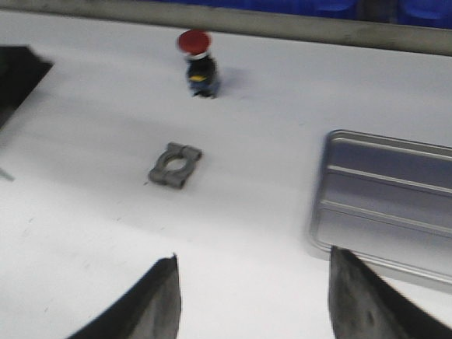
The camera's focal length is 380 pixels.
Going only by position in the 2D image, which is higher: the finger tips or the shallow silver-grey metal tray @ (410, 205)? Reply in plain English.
The shallow silver-grey metal tray @ (410, 205) is higher in the 2D image.
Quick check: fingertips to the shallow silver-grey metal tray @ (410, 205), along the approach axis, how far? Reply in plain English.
Looks like 24.1cm.
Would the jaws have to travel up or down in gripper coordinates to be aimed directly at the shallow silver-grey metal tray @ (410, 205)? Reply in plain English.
Go down.
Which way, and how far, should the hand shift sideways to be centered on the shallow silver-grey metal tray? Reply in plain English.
Just about 15.2cm to the right.
